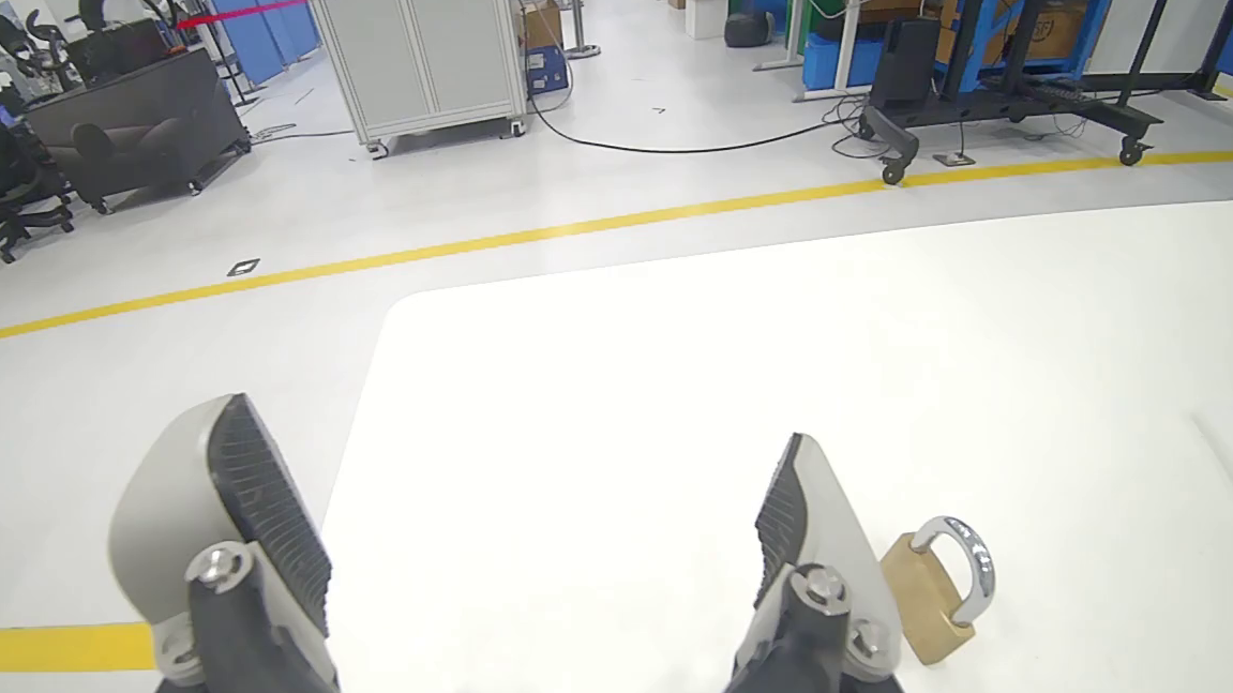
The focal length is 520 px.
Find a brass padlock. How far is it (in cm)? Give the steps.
Location: (935, 616)
Opposite edges: (916, 532), (970, 638)
Span in pixels = √((970 - 916)² + (638 - 532)²) = 119 px
Real span ≈ 4.3 cm
Depth = focal length · real span / span in pixels = 520 · 4.3 / 119 = 18.8 cm
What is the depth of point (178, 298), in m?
2.037
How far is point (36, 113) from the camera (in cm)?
251.3
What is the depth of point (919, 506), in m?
0.255
